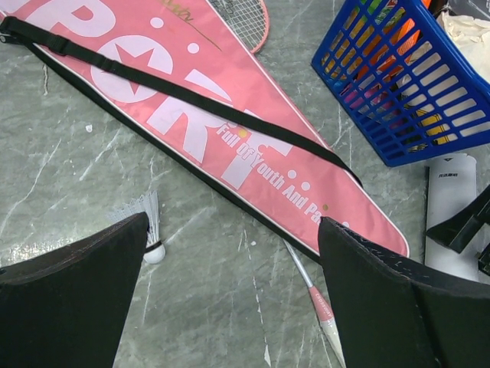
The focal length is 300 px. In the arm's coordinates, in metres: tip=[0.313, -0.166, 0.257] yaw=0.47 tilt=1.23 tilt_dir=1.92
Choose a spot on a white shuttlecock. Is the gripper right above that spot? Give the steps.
White shuttlecock: at (147, 203)
Spot straight below the gripper: (175, 259)
Offset right in the picture ≈ -0.041 m
Offset up in the picture ≈ 0.062 m
Picture right, in the arm's axes = (cos(yaw), sin(yaw)) = (cos(0.47), sin(0.47)) = (0.892, 0.453)
Picture up, in the arm's axes = (-sin(yaw), cos(yaw)) = (-0.453, 0.892)
Move = offset right · picture right + offset up · picture up = -0.041 · (0.892, 0.453) + 0.062 · (-0.453, 0.892) = (-0.065, 0.037) m
Target = tip + move = (0.313, -0.166) + (-0.065, 0.037) = (0.248, -0.129) m
Length of the move = √((-0.065)² + 0.037²) = 0.075 m
Lined up (within 0.02 m)? 0.075 ≥ 0.02, so no
